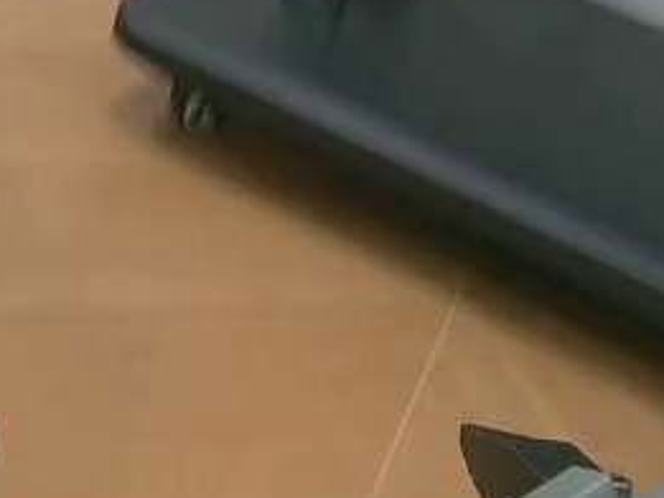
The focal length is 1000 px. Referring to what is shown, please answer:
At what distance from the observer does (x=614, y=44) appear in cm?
81.5

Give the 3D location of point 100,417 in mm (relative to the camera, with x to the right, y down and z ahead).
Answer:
(-104, 76, 438)

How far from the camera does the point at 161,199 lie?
0.588 meters

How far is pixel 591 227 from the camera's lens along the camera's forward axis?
1.832 ft

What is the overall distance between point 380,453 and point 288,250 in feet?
0.499

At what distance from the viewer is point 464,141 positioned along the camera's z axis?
1.941 ft

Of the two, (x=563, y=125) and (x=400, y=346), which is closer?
(x=400, y=346)

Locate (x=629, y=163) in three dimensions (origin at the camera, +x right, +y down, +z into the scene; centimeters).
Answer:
(17.9, -5.3, 63.9)

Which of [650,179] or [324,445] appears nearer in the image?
[324,445]

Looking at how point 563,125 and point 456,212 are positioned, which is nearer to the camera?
point 456,212

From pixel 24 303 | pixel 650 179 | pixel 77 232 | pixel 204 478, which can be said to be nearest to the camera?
pixel 204 478

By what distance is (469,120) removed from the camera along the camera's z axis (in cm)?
61.5

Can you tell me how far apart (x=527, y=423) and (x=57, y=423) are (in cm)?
24.8

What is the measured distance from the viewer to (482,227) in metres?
0.562

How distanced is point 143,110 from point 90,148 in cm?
7.1

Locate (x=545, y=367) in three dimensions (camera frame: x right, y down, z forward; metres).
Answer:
(0.117, 0.066, 0.586)

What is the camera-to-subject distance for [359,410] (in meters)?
0.504

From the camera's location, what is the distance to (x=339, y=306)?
1.855 ft

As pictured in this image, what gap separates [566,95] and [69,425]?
42.0 cm

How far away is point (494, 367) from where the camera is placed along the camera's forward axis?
570 mm

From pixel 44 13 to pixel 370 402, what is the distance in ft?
1.361

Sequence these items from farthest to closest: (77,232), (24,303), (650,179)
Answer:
1. (650,179)
2. (77,232)
3. (24,303)

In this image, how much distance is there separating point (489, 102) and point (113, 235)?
0.256 meters
